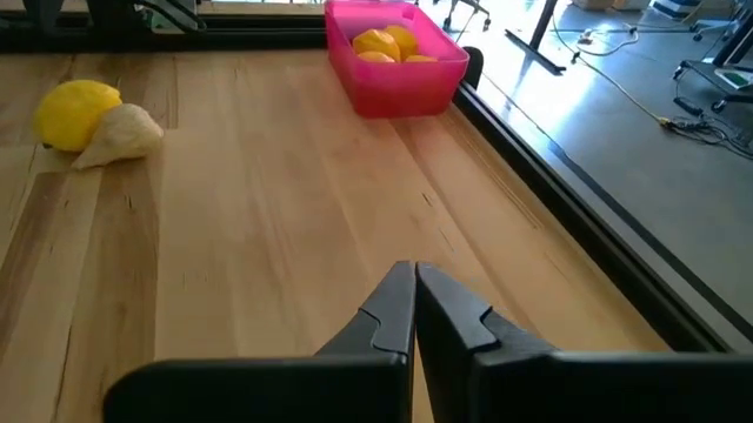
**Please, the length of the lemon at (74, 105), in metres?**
0.062 m

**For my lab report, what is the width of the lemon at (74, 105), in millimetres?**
44 mm

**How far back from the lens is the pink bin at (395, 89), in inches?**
15.6 in

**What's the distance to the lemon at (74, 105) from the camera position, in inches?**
11.7 in

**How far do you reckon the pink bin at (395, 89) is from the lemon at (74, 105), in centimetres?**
27.7 cm

